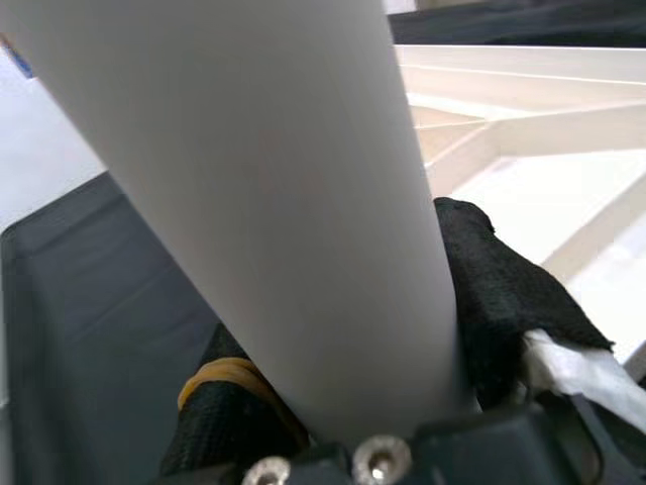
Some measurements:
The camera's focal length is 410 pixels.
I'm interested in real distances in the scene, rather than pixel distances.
If I drew a straight line from pixel (259, 383) to pixel (252, 426), how long would it be? Roughly is fine. Don't use digits.
=> six millimetres
Depth order question: does pixel (451, 210) come after pixel (402, 299) going away from the camera? Return a boolean.
=> true
What's the length of the vector from pixel (414, 173) to pixel (451, 210)? Roughly is fine. Don't use digits.
=> twenty-five millimetres
What is the true 3D distance from pixel (99, 33) to pixel (285, 246)? Roughly is fine. Don't use digits.
=> thirty-five millimetres
camera to pixel (252, 426) distance pls
Roughly is fine. Don't use digits.
=> sixty-two millimetres
Give me the range from the camera to pixel (99, 33). Roughly is fine. Don't use digits.
=> forty-six millimetres
Pixel (285, 246) — depth? Roughly is fine. Don't use digits.
=> sixty millimetres
